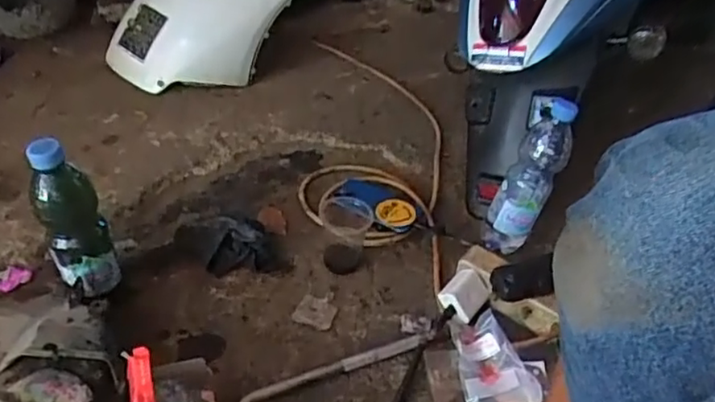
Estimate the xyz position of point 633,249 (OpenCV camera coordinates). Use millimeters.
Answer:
(107, 19, 244)

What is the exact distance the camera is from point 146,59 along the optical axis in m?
1.123

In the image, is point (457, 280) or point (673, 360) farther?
point (457, 280)

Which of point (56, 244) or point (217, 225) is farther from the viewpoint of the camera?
point (217, 225)

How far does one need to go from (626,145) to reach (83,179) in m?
0.580

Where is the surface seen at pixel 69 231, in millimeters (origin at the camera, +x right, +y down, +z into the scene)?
(-316, 33, 687)

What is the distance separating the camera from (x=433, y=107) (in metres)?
1.148

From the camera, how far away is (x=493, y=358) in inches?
29.18

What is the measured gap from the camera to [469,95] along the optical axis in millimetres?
1022

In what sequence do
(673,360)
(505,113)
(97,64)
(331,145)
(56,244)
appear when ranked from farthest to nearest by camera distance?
(97,64) → (331,145) → (505,113) → (56,244) → (673,360)

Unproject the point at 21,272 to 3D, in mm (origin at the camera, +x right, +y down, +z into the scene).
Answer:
(-436, 94, 812)

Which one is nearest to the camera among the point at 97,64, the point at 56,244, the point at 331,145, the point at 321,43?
the point at 56,244

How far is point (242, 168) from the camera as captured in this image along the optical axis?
101.2 cm

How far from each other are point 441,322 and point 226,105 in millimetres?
564

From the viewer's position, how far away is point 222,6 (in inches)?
44.86

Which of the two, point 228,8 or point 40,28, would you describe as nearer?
point 228,8

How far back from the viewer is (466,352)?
74.7cm

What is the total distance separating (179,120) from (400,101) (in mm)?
399

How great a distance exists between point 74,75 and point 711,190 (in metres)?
1.174

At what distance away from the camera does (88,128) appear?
103.0 cm

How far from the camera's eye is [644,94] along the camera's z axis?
130.5 centimetres

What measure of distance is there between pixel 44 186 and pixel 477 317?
529mm

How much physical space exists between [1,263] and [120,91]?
40.3cm
